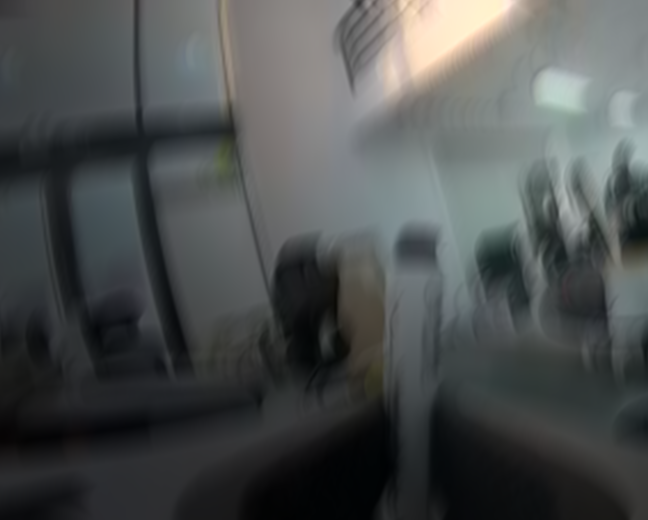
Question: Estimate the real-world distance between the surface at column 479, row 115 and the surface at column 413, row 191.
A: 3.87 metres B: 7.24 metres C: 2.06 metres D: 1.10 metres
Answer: C

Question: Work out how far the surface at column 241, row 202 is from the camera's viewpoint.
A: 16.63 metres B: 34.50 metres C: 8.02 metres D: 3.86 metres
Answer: D

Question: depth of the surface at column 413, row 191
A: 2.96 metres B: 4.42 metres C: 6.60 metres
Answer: B

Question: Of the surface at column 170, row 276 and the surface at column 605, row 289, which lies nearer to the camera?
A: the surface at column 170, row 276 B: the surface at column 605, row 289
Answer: B

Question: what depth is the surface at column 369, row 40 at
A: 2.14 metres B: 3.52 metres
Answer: B

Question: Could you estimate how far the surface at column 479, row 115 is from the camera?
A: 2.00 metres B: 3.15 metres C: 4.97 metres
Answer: C

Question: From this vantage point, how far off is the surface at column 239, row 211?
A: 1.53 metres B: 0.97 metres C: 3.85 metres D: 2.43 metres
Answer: C

